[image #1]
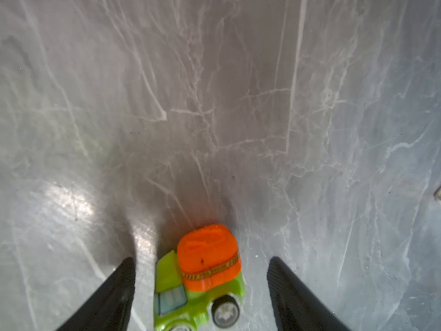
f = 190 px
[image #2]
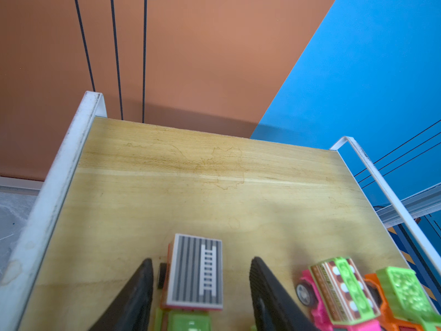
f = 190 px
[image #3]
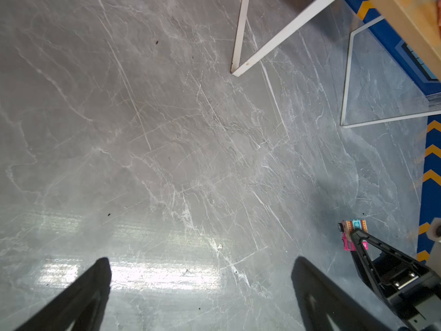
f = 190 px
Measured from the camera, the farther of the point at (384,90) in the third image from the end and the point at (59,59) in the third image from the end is the point at (384,90) in the third image from the end.
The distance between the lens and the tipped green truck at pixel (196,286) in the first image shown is 3.2 in.
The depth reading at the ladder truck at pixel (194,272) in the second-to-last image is 3.4 in.
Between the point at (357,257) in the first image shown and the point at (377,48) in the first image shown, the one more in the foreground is the point at (377,48) in the first image shown.
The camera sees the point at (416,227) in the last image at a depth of 24.5 in.
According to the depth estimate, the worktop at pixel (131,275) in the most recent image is 8.1 in from the camera.
